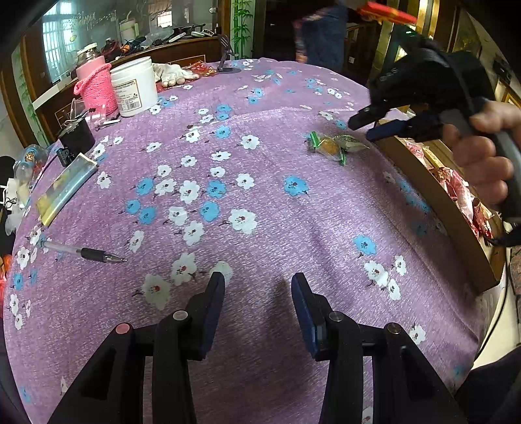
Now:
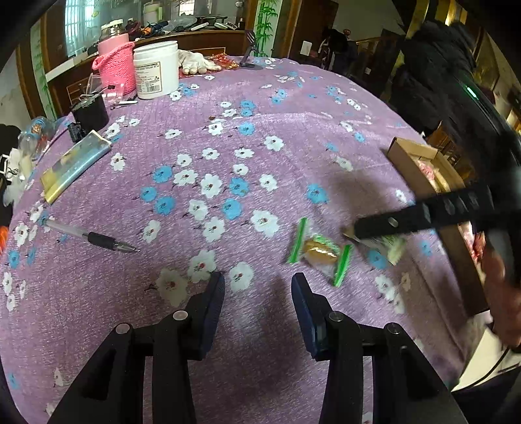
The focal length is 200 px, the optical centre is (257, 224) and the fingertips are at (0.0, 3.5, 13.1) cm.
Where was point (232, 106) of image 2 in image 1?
[209, 112]
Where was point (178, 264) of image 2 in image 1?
[161, 269]
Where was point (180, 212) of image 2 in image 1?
[160, 220]
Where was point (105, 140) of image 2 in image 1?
[91, 161]
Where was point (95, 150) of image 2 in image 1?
[82, 172]
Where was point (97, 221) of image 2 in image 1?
[88, 237]
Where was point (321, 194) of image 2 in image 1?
[300, 185]
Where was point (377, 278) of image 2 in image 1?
[366, 264]
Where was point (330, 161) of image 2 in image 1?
[309, 152]
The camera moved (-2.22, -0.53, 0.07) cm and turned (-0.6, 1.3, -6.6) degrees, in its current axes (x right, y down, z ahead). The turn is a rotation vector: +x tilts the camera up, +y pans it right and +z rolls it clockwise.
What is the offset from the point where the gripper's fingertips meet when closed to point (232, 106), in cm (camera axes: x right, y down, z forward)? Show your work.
In image 1: (209, 112)
Lens distortion: too large to triangulate
Estimated depth ≈ 26.9 cm
Right of the camera ≈ -3.8 cm
Down from the camera ≈ -18.2 cm
Offset = (right, down, depth) − fingertips = (-3.8, -18.2, 26.9) − (0.0, 3.5, 13.1) = (-3.8, -21.7, 13.8) cm
Would closing now pinch that exact spot? no
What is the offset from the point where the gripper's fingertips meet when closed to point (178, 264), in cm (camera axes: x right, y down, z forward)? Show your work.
In image 1: (161, 269)
Lens distortion: too large to triangulate
Estimated depth ≈ 13.8 cm
Right of the camera ≈ -5.8 cm
Down from the camera ≈ 2.9 cm
Offset = (right, down, depth) − fingertips = (-5.8, 2.9, 13.8) − (0.0, 3.5, 13.1) = (-5.8, -0.6, 0.7) cm
Would closing now pinch that exact spot? no
